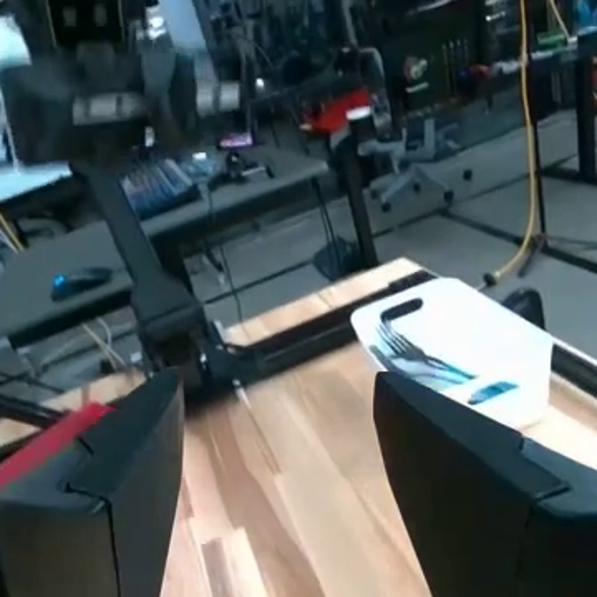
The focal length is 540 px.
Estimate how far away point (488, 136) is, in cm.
395.8
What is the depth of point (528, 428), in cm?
51.2
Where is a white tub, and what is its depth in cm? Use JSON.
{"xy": [481, 339], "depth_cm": 57.7}
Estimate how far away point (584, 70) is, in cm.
288.4
